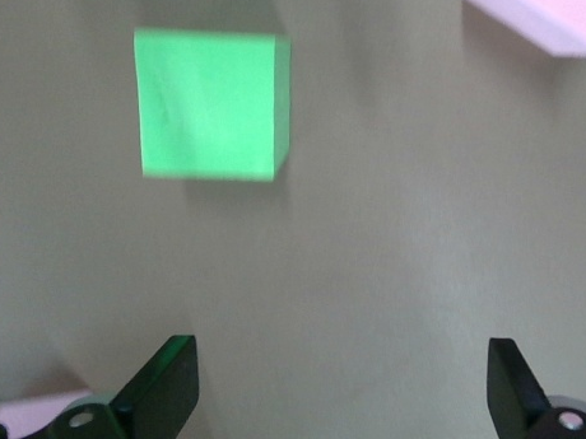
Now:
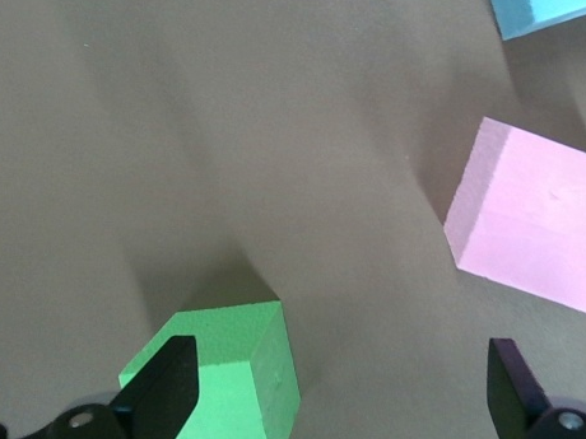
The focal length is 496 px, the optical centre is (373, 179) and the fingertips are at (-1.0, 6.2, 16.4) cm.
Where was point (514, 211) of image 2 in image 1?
out of view
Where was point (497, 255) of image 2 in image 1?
out of view
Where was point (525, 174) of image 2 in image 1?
out of view
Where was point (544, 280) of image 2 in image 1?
[567, 9]
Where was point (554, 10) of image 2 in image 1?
out of view
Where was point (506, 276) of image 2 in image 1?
out of view
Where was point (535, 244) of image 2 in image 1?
out of view
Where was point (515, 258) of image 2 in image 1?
out of view
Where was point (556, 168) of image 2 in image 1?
out of view
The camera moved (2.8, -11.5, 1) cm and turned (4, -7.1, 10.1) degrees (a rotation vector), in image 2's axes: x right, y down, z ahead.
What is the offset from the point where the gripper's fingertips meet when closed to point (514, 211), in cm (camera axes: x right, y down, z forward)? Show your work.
Same point in image 1: out of view, so can't triangulate
Estimated depth: about 19.2 cm
Right of the camera = (x - centre x) * depth / focal length = (514 - 373) * 19.2 / 496 = 5.5 cm
Down from the camera = (y - centre y) * depth / focal length = (211 - 179) * 19.2 / 496 = 1.2 cm
From the fingertips = (right, down, depth) - fingertips = (5.5, 1.2, 19.2) - (-1.0, 6.2, 16.4) = (6.5, -5.0, 2.8) cm
Between the fingers? no
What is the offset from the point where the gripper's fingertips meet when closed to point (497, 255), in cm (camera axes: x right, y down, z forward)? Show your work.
Same point in image 1: out of view, so can't triangulate
Estimated depth: about 19.6 cm
Right of the camera = (x - centre x) * depth / focal length = (497 - 373) * 19.6 / 496 = 4.9 cm
Down from the camera = (y - centre y) * depth / focal length = (255 - 179) * 19.6 / 496 = 3.0 cm
From the fingertips = (right, down, depth) - fingertips = (4.9, 3.0, 19.6) - (-1.0, 6.2, 16.4) = (5.9, -3.2, 3.2) cm
Between the fingers? no
